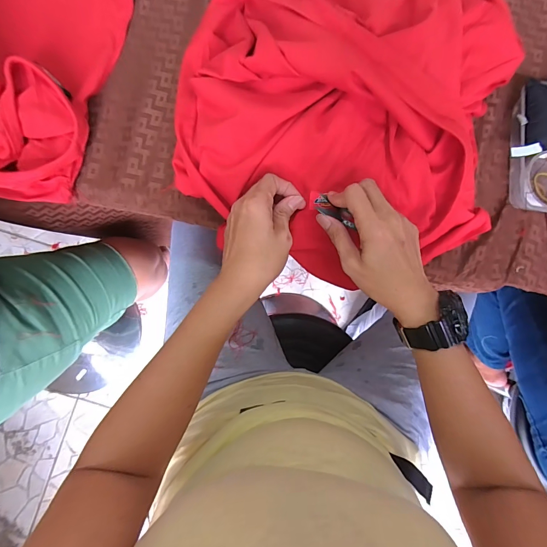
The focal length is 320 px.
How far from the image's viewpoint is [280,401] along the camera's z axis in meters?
0.407

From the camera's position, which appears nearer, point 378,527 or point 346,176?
point 378,527

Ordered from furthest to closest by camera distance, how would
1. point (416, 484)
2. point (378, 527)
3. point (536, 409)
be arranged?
point (536, 409) > point (416, 484) > point (378, 527)

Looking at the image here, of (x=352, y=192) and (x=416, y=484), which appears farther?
(x=416, y=484)

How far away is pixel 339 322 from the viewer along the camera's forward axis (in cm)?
105.2

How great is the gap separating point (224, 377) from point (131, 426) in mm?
194

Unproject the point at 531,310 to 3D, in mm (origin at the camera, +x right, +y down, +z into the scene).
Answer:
(488, 69, 566)

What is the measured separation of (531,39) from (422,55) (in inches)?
10.00

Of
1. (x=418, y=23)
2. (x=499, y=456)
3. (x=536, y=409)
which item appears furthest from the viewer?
(x=536, y=409)

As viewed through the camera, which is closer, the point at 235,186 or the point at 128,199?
the point at 235,186

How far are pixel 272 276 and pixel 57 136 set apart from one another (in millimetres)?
316

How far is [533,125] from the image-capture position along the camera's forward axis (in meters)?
0.380

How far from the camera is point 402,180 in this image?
0.350 m

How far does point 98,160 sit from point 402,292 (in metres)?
0.388

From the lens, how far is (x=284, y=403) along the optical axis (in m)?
0.401

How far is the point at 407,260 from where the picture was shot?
300 millimetres

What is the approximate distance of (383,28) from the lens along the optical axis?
1.094 feet

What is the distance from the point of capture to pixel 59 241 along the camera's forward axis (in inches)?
43.26

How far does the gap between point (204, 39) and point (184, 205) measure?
0.206 meters

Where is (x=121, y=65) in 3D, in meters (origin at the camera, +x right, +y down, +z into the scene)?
(-0.193, -0.270, 0.420)

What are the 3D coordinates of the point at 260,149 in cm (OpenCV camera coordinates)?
(-1.2, -13.5, 34.4)

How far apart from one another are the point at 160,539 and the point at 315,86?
0.417m

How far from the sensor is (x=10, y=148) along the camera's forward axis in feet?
1.246
